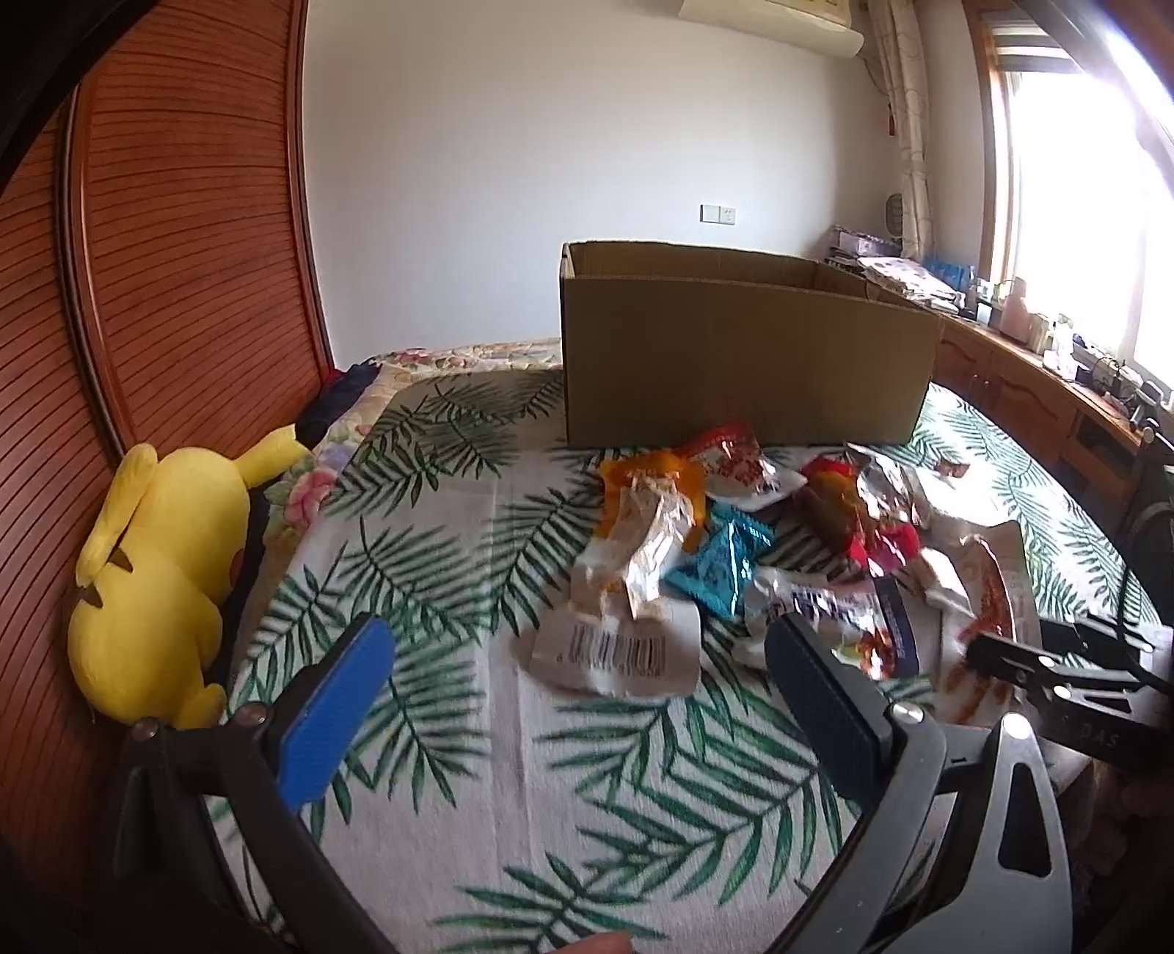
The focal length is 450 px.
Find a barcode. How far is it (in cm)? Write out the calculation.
Pixel: (621, 654)
Endpoints: (569, 646), (665, 657)
Span in the image = √((665 - 569)² + (657 - 646)²) = 97 px
True span ≈ 3.9 cm
Distance = focal length · true span / span in the image = 450 · 3.9 / 97 = 18.1 cm
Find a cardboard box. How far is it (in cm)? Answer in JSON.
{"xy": [679, 339], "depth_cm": 27.0}
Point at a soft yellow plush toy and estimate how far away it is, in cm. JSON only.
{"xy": [197, 494], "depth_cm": 38.3}
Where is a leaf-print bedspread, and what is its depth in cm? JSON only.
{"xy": [495, 809], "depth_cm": 12.7}
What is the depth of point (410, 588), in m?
0.21
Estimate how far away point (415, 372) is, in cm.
110.6
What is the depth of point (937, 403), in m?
0.41
